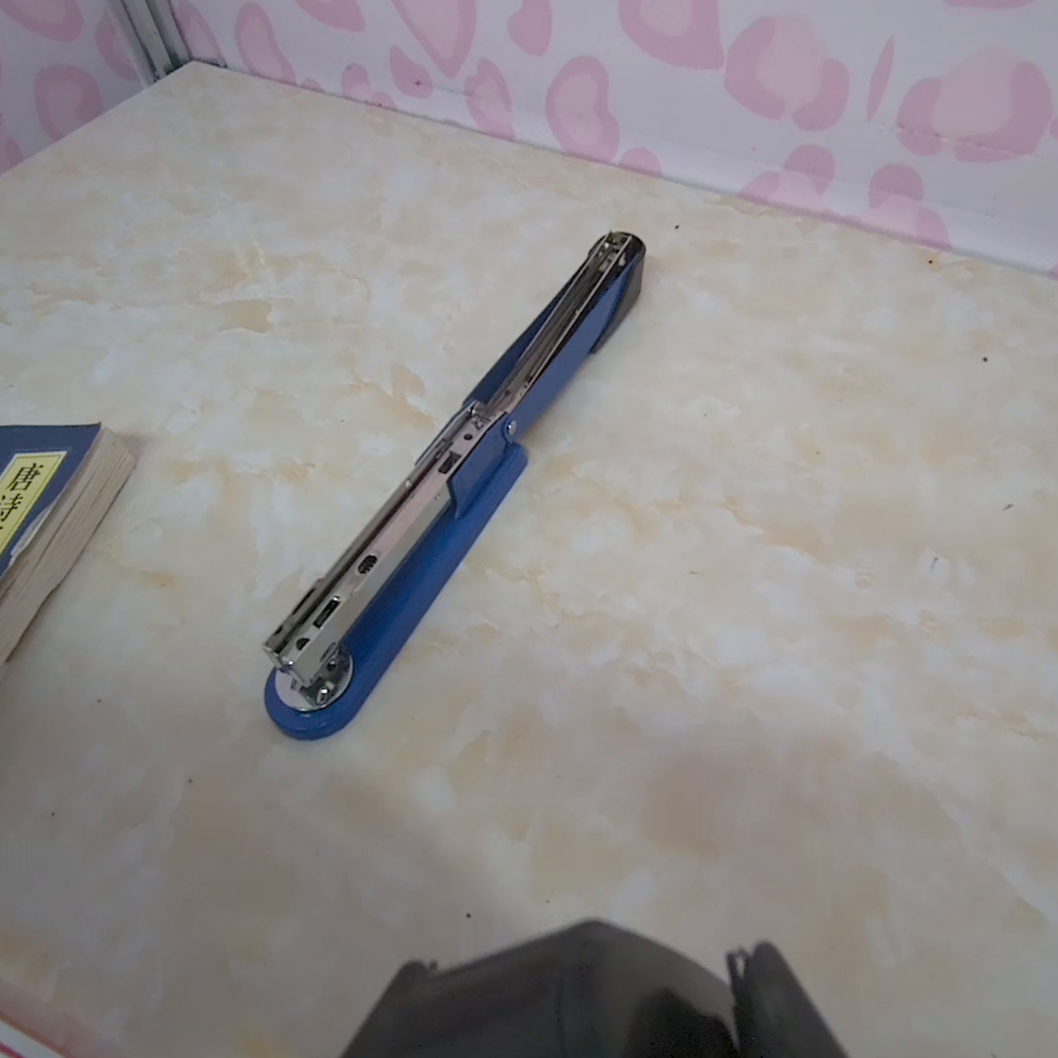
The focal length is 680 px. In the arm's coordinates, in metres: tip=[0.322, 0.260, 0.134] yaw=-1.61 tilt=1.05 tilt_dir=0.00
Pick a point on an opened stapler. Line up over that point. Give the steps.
Opened stapler: pixel (456, 491)
Where the gripper would land: (572, 993)
Error right in the image: about -0.055 m
Error up in the image: about 0.184 m
Image right, in the arm's axes = (cos(yaw), sin(yaw)) = (cos(-1.61), sin(-1.61)) = (-0.039, -0.999)
Image up, in the arm's axes = (-sin(yaw), cos(yaw)) = (0.999, -0.039)
Move = error right * image right + error up * image up = -0.055 * (-0.039, -0.999) + 0.184 * (0.999, -0.039) = (0.186, 0.048) m
Goal = tip + move = (0.322, 0.260) + (0.186, 0.048) = (0.508, 0.308) m
Distance to move = sqrt(0.186^2 + 0.048^2) = 0.192 m
Lined up to begin with (within 0.02 m)? 0.192 >= 0.02, so no
